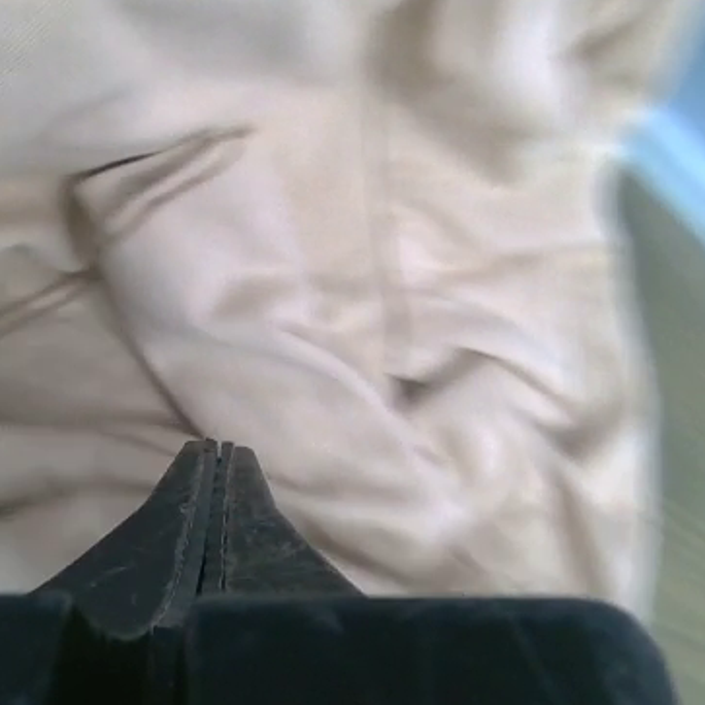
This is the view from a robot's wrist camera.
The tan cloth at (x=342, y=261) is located 7.3 centimeters from the end effector's fingertips.
